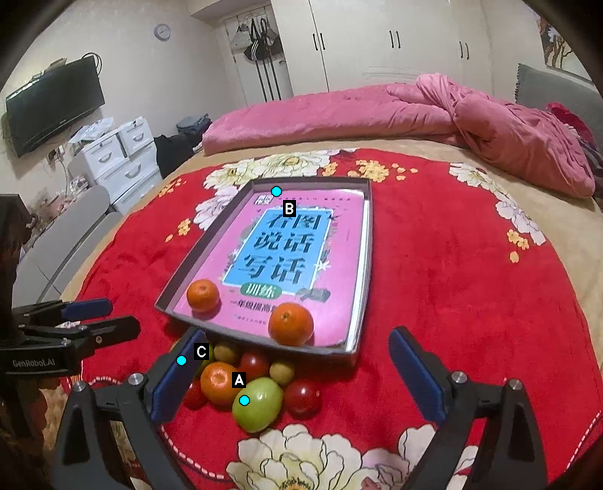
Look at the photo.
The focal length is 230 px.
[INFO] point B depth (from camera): 17.0 inches.
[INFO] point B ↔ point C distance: 15.5 inches.
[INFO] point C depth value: 3.2 inches.
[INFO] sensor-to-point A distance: 6.4 inches.
